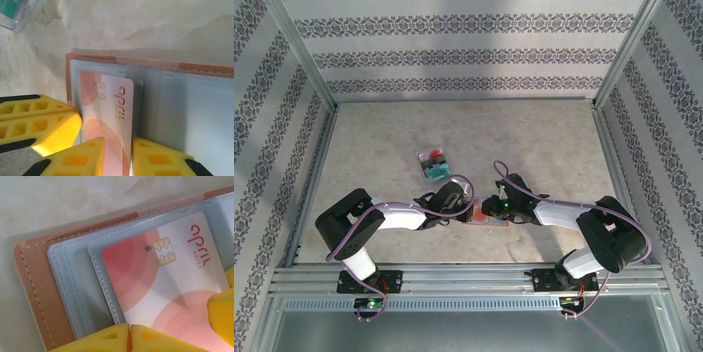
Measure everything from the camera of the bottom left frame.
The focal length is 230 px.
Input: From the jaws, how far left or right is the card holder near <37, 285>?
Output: left 0.04 m
